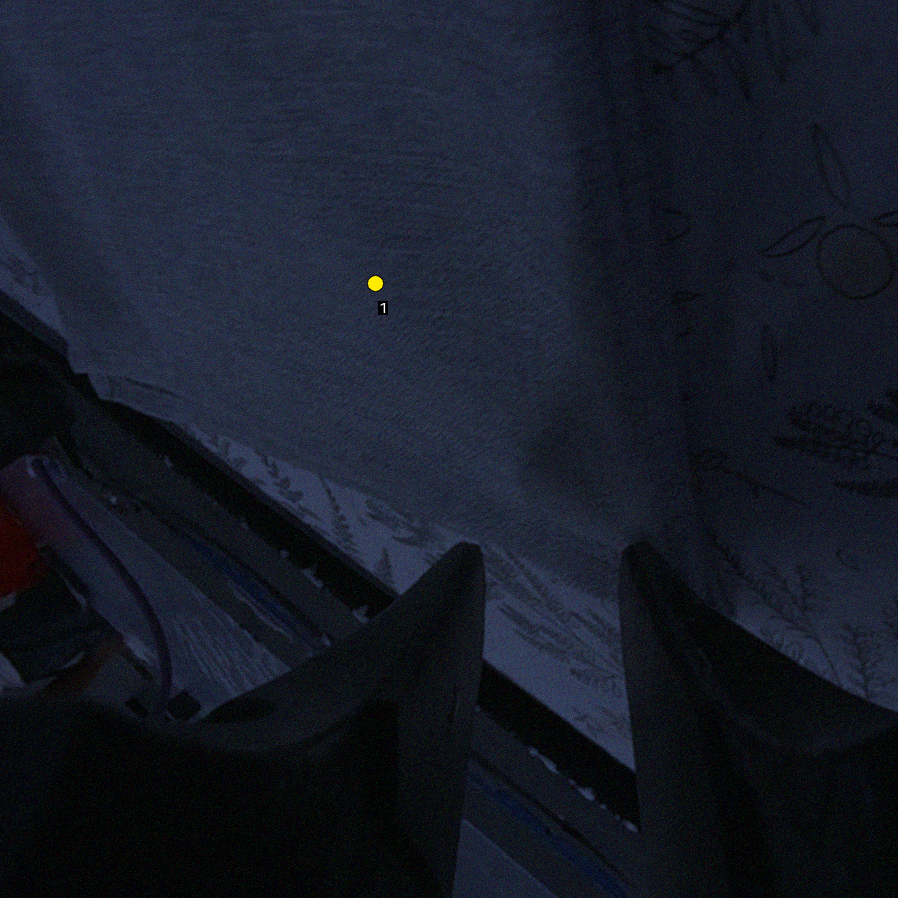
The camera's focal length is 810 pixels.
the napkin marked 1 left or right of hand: left
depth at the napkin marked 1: 15.5 cm
